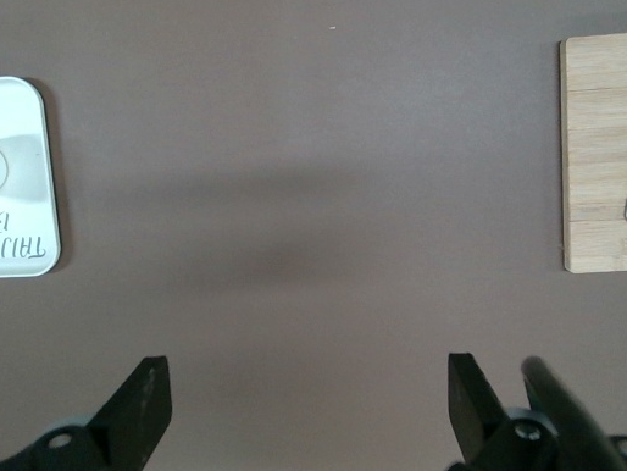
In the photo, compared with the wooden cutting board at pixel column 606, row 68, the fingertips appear lower.
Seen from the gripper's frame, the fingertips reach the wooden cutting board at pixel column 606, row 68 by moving 275 mm right, 143 mm up and 311 mm forward.
